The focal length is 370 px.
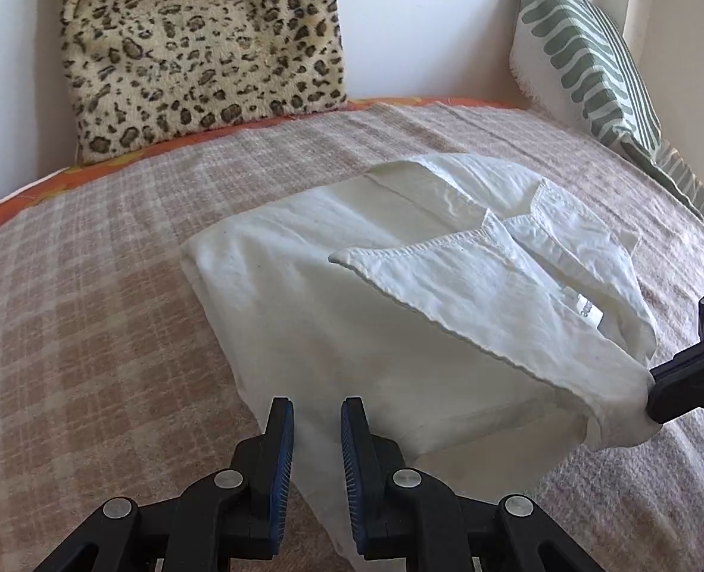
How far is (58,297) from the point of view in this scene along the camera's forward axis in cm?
18.6

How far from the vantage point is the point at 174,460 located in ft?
0.430

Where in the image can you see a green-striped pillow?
(586, 50)

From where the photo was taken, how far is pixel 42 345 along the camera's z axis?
0.160 meters

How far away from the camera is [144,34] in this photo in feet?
0.991

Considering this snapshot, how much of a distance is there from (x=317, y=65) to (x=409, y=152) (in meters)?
0.195

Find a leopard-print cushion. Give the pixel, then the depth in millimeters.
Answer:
(199, 38), 343 millimeters

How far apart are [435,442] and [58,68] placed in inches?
21.93

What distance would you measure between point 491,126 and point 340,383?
1.713 feet

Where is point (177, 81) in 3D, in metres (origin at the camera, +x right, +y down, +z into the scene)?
(-0.198, -0.248, 0.351)

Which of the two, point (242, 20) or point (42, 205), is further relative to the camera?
point (242, 20)

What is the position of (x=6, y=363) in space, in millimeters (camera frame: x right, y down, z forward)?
(-210, 43, 146)

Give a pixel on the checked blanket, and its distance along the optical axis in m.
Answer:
(27, 336), 0.162 m

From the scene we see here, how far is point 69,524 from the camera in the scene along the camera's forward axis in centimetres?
9.7

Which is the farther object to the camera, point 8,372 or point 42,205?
point 42,205

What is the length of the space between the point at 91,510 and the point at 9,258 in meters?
0.246

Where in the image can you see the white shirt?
(384, 288)

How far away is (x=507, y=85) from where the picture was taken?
785mm

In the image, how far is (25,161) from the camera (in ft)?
1.105

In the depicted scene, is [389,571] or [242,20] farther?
[242,20]

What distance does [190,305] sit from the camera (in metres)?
0.194
